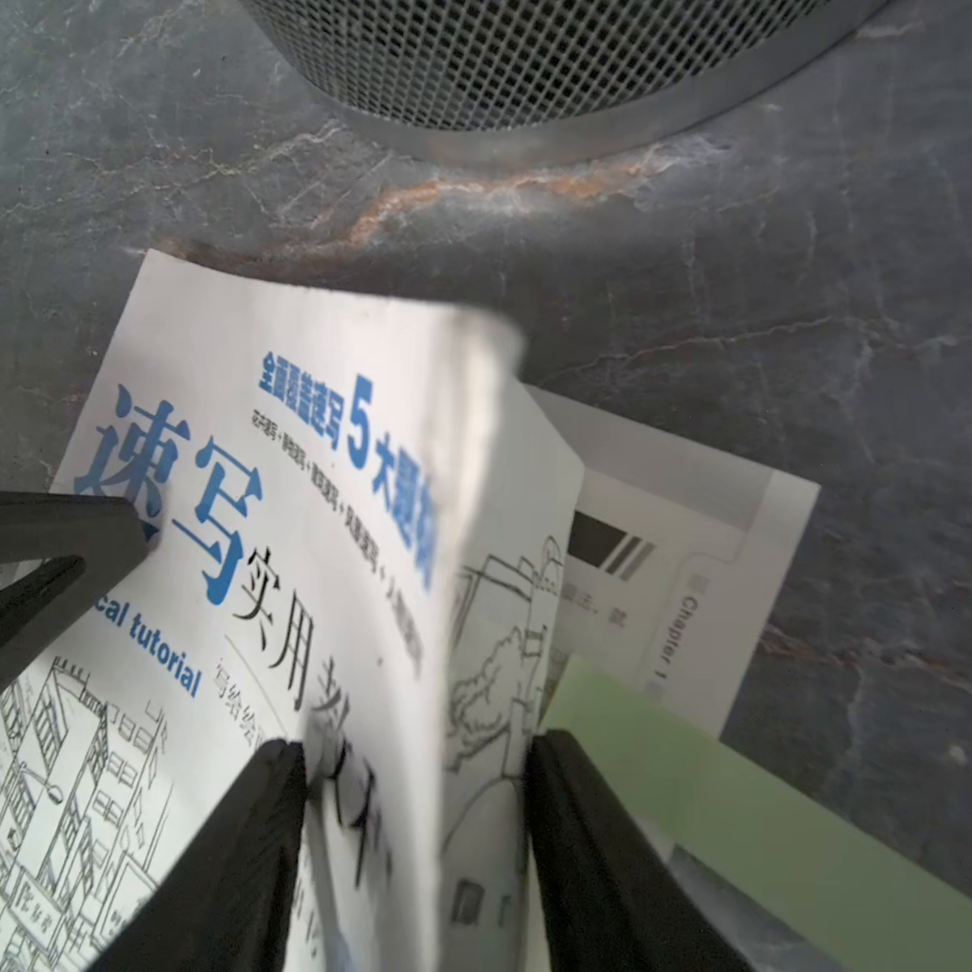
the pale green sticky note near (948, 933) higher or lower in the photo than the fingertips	lower
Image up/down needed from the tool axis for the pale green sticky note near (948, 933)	down
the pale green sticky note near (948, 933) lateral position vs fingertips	4 inches to the right
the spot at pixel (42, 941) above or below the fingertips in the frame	below
